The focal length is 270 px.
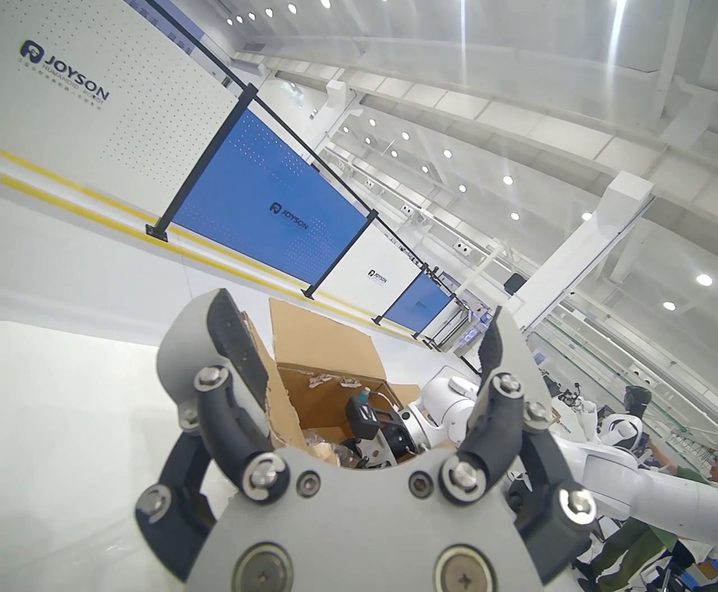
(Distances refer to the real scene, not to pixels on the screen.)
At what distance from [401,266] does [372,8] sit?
8.164 m

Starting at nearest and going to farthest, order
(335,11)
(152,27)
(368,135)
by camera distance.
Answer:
(152,27)
(335,11)
(368,135)

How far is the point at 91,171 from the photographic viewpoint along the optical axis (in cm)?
145.8

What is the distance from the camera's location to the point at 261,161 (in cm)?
190.1

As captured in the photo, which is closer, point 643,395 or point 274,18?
point 643,395

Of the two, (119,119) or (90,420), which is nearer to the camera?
(90,420)

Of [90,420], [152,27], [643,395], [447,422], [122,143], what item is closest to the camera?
[90,420]

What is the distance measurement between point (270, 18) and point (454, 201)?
28.731ft

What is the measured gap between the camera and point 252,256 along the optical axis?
7.553 ft

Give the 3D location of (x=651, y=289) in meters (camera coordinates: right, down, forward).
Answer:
(7.712, -0.181, 6.708)

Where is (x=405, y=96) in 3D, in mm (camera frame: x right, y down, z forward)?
(1308, -6590, 8589)

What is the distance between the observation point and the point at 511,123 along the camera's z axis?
6899 millimetres

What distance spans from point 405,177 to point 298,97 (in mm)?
4643

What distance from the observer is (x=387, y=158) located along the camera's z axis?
9.654m

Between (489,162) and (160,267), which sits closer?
(160,267)

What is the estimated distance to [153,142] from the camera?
1.528 meters

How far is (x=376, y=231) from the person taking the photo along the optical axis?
287.1 cm

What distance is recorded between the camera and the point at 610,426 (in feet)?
6.803

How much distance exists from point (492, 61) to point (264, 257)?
303.54 inches

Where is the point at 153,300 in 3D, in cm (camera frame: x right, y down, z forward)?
(-113.2, 2.3, 138.5)

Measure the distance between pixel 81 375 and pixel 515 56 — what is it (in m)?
8.644

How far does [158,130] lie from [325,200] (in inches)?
48.20

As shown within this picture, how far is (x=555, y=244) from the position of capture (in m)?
7.603
